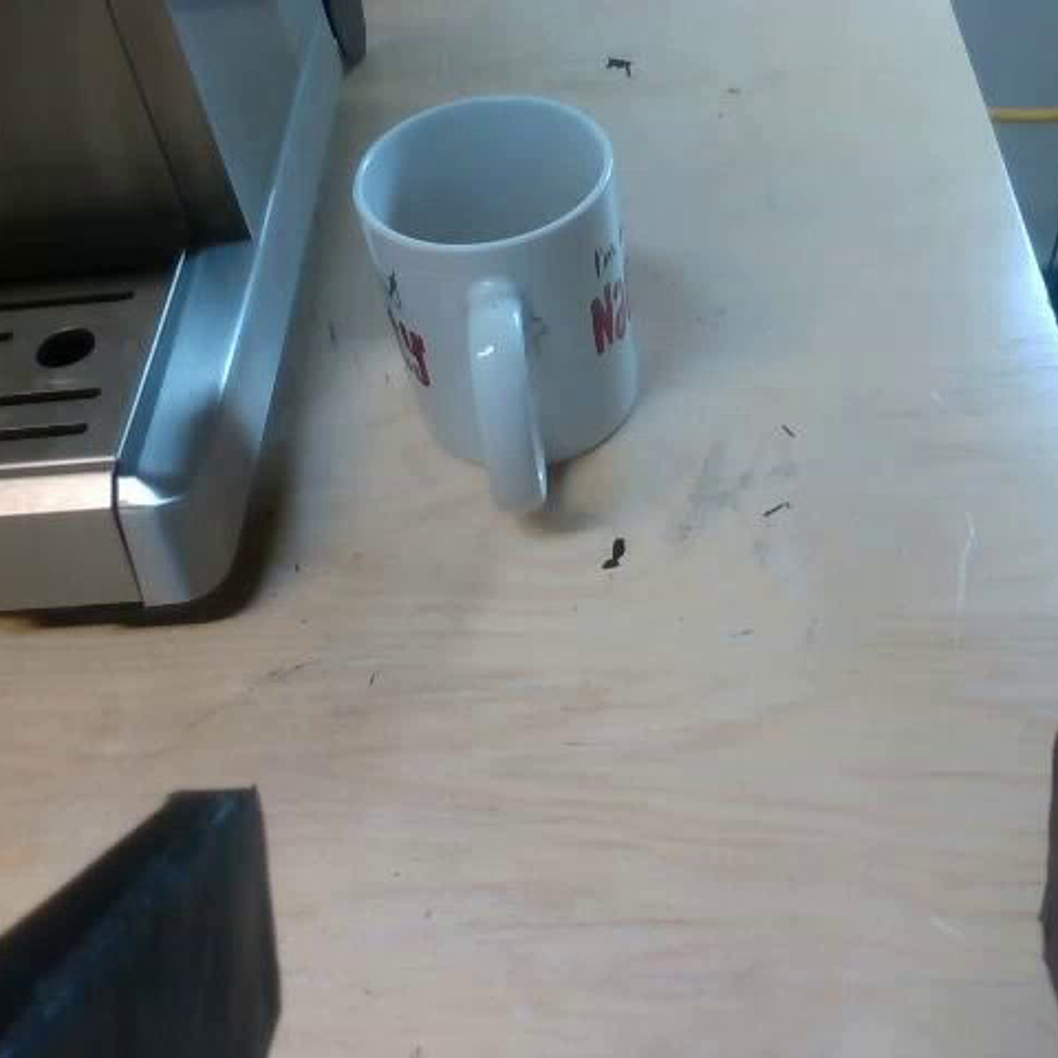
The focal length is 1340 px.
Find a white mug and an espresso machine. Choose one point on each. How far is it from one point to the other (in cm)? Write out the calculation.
White mug: at (488, 197), depth ≈ 46.8 cm
Espresso machine: at (115, 155), depth ≈ 45.4 cm
Offset in the image plane ≈ 12.3 cm
Depth offset = 46.8 - 45.4 = 1.4 cm
Straight-line distance = √(offset in the image plane² + depth offset²) = √(12.3² + 1.4²) = 12.4 cm
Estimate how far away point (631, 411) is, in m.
0.48
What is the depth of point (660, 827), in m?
0.37
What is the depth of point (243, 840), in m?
0.10
